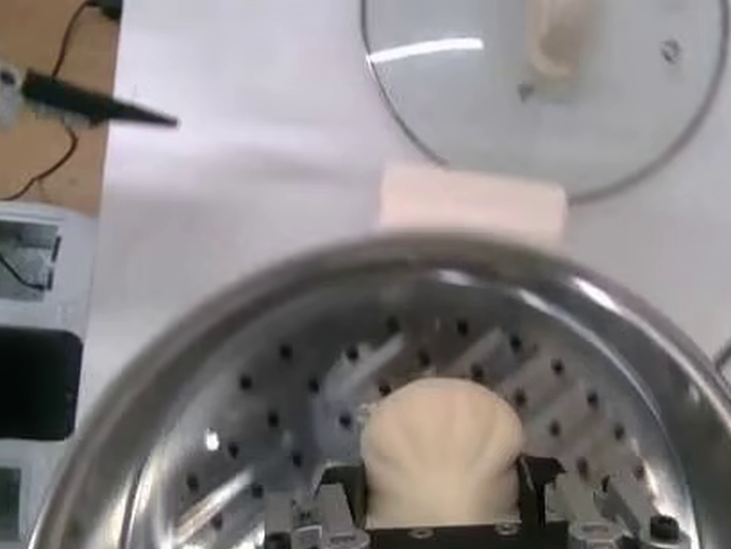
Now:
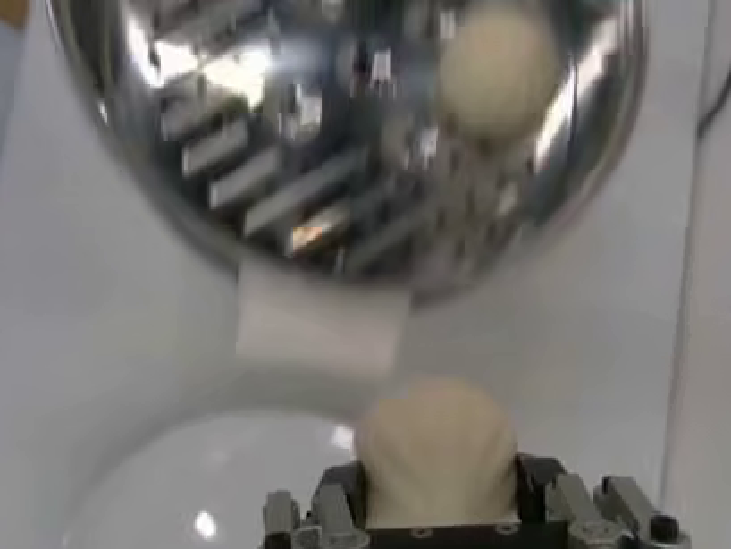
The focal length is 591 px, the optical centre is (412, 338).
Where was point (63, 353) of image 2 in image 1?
out of view
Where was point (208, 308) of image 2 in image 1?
out of view
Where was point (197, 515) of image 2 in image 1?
out of view
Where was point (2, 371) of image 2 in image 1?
out of view
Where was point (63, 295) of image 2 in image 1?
out of view
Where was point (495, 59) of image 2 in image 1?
out of view
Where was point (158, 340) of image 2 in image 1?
out of view
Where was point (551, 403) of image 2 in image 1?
out of view
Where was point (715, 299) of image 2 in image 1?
out of view
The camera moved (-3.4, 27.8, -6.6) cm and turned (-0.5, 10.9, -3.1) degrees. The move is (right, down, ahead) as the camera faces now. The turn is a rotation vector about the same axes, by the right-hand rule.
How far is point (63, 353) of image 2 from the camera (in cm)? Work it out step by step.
In image 1: out of view, so can't triangulate
Depth by eye ≈ 43.4 cm
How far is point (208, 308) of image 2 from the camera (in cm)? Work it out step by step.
In image 1: out of view, so can't triangulate
Depth by eye ≈ 46.1 cm
